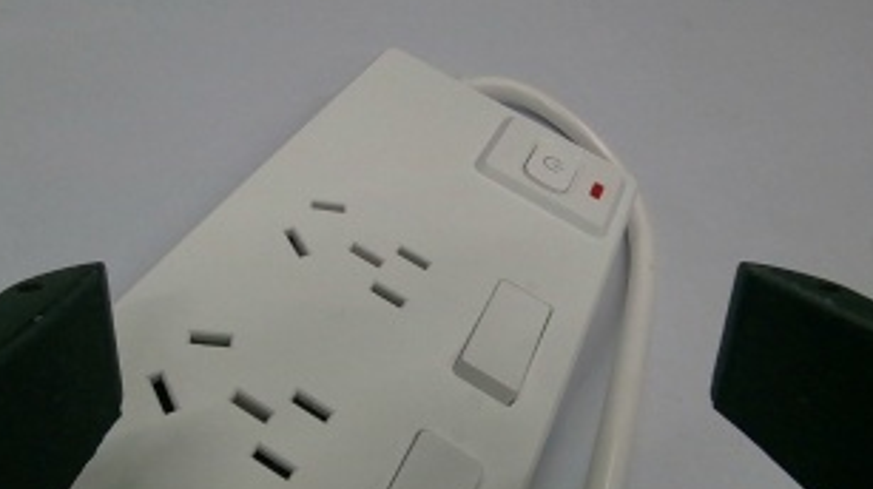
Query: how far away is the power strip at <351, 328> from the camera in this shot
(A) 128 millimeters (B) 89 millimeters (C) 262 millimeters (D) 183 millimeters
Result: A
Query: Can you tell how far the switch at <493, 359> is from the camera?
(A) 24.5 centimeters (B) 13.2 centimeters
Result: B
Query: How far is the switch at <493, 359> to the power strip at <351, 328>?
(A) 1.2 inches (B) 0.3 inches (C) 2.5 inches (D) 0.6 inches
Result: A
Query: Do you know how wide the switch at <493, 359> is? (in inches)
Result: 0.5 inches
